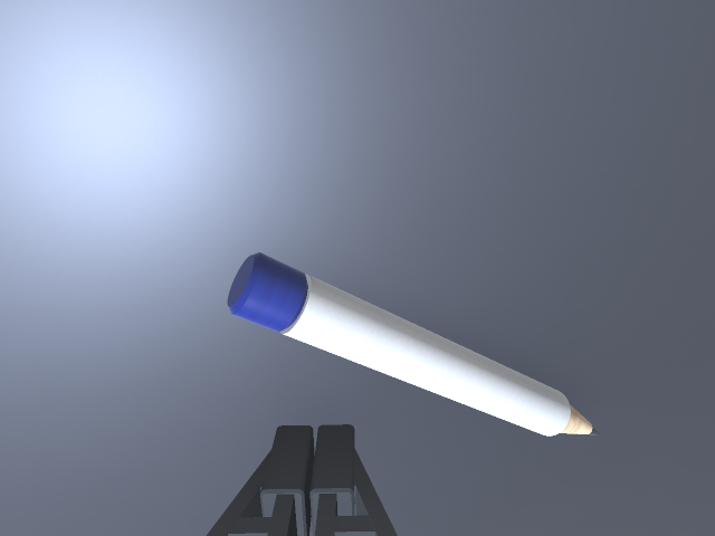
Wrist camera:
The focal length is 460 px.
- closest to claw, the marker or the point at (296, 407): point at (296, 407)
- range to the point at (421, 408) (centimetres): 11.6
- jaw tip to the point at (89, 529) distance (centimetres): 7.3
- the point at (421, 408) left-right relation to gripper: right
